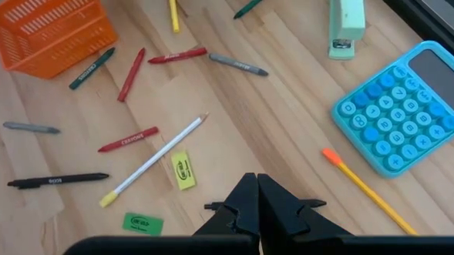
### To pass between the blue calculator and the yellow-green eraser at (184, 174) without going around either, which side of the yellow-green eraser should the fingers skim past, right or left?
right

### If the image were flipped only top to bottom, which side of the yellow-green eraser would the blue calculator be on, right or left?
right

### With y measured downward from the top of the image, whose center has the higher y number, the yellow-green eraser or the blue calculator?
the yellow-green eraser

### Reading the image line by line, starting at the top like a page of text, which of the yellow-green eraser or the blue calculator comes earlier?
the blue calculator

